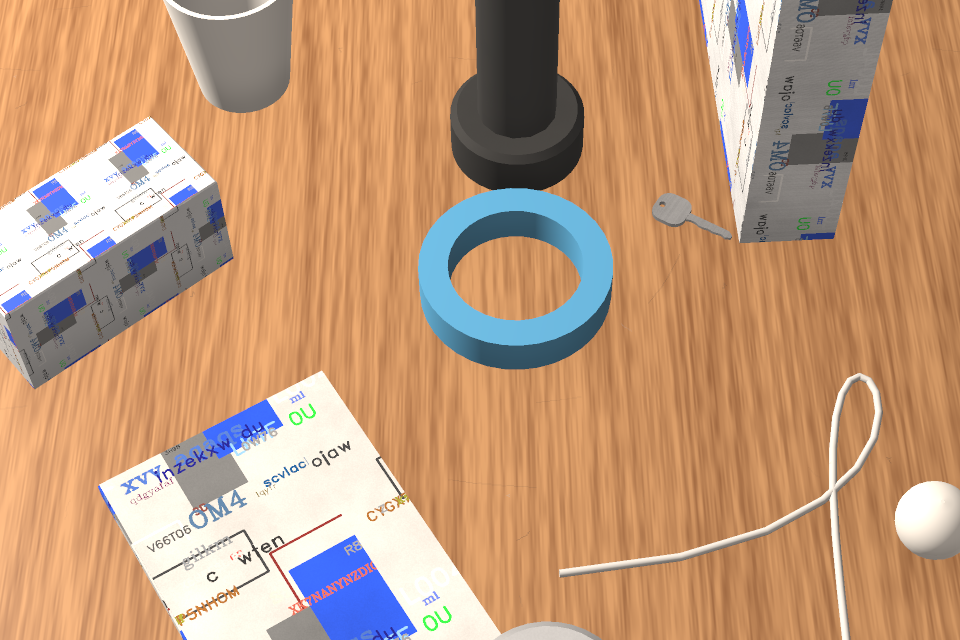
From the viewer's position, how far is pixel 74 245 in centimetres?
93.9

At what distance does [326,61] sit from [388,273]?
0.171m

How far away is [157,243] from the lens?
37.89 inches

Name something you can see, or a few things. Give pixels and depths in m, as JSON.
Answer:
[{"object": "box", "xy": [104, 248], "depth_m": 0.938}]

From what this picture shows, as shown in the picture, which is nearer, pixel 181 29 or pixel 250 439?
pixel 250 439

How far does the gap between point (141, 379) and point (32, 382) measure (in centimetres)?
5.9

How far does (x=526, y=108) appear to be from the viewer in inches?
39.53

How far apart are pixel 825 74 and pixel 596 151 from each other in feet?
0.630

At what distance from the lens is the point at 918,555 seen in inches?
35.15

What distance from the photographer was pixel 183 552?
0.902 metres

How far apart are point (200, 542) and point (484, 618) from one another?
152 millimetres

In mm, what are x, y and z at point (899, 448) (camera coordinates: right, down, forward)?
(224, 69, 943)

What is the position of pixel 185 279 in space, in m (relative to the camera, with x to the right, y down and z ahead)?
(-0.167, -0.023, 1.002)

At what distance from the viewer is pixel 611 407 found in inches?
37.82

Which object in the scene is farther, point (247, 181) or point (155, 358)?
point (247, 181)

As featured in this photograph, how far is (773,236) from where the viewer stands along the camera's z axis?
40.07 inches

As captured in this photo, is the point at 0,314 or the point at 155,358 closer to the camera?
the point at 0,314

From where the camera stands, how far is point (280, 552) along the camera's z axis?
2.957 ft
